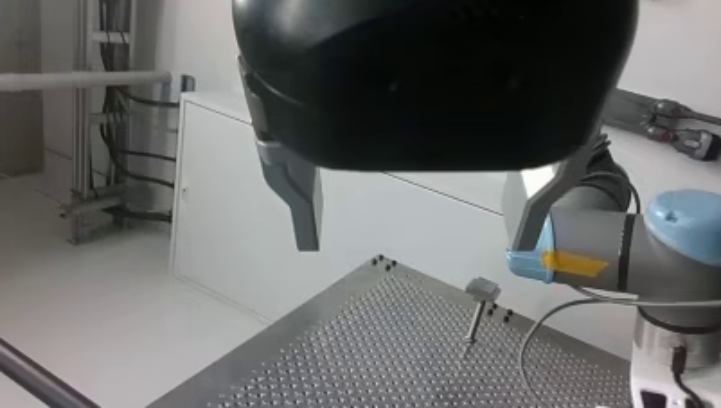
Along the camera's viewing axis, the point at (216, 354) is 5.7 feet out.
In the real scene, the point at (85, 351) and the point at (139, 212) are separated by 2.5 feet, point to point.
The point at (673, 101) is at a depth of 4.5 feet.
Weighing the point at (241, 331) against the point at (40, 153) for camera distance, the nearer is the point at (241, 331).
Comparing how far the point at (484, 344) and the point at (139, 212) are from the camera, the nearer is the point at (484, 344).
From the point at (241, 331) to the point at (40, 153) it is 4.3 feet.
